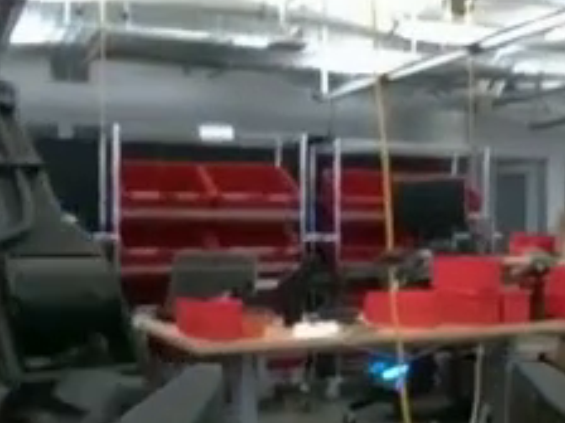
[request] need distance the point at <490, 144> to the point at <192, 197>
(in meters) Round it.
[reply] 2.1
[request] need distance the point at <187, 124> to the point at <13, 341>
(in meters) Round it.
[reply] 4.7
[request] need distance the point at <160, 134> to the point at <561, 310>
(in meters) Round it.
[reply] 2.6
